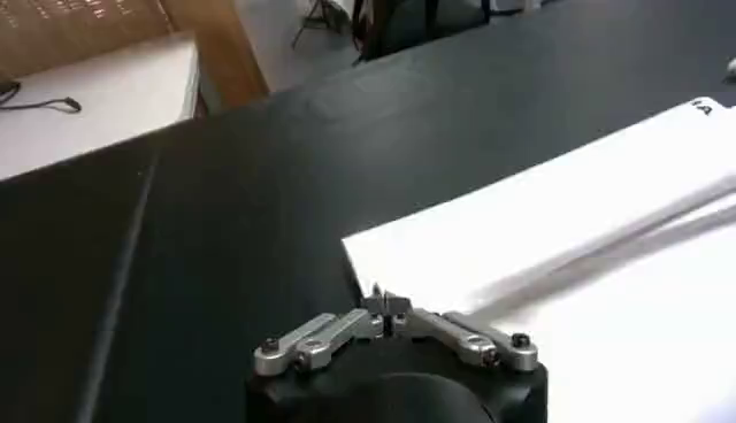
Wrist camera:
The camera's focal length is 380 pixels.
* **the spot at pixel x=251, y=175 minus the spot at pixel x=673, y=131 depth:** 4.1 in
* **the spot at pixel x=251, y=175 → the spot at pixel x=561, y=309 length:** 13.2 in
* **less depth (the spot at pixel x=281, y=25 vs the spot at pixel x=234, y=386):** the spot at pixel x=234, y=386
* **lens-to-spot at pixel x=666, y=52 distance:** 17.6 in
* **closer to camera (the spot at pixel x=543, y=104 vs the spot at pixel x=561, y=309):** the spot at pixel x=561, y=309
